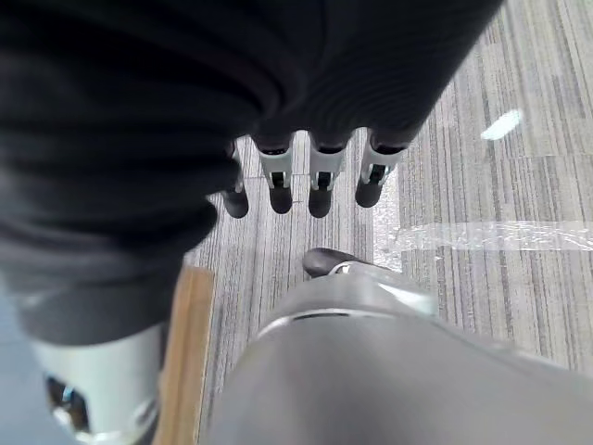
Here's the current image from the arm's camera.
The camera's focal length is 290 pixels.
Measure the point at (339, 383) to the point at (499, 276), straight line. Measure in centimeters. 53.8 cm
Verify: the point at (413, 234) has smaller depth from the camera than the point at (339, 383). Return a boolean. false
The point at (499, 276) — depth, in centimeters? 54.8 cm
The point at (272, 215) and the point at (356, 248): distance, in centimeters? 20.6 cm
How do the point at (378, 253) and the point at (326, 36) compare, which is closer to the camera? the point at (326, 36)
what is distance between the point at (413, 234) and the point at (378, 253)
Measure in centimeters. 7.9 cm
